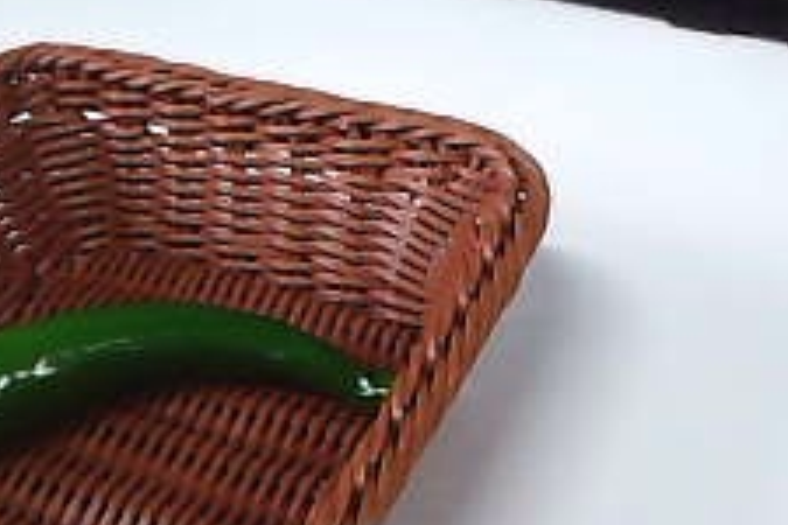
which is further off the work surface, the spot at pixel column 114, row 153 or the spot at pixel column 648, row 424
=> The spot at pixel column 114, row 153
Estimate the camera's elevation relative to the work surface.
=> 13.2 in
